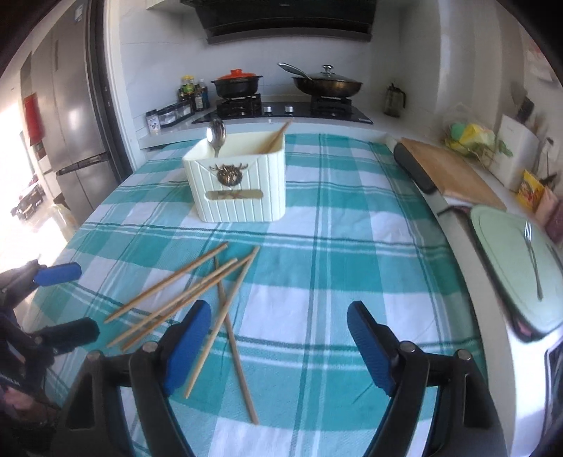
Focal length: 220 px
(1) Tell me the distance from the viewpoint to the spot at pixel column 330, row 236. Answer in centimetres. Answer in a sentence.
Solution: As far as I can tell, the spot at pixel column 330, row 236 is 33.9 centimeters from the camera.
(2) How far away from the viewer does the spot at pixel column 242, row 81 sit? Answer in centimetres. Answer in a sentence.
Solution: Measured from the camera, the spot at pixel column 242, row 81 is 75.4 centimeters away.
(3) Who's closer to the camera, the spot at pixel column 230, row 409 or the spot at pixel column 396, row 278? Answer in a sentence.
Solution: Of the spot at pixel column 230, row 409 and the spot at pixel column 396, row 278, nearest the camera position is the spot at pixel column 230, row 409.
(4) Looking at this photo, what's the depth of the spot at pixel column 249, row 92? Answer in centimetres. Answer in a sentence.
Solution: Measured from the camera, the spot at pixel column 249, row 92 is 82.7 centimeters away.
